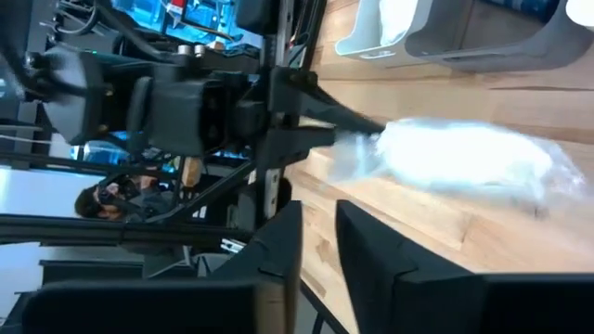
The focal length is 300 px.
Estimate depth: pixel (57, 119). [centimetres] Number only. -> 19.7
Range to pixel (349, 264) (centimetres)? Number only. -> 9.5
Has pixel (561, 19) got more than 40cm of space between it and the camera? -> No.
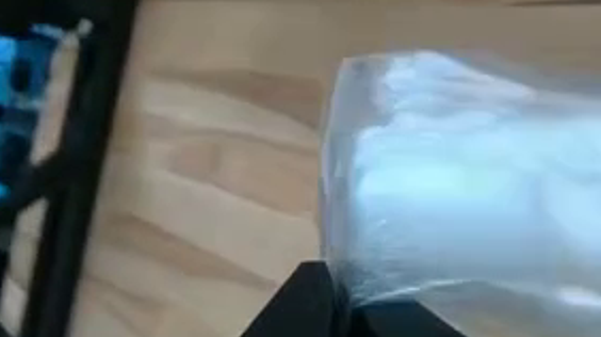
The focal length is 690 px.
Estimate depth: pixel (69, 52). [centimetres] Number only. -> 71.4
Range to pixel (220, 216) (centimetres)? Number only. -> 49.5
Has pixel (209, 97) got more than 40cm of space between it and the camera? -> Yes.
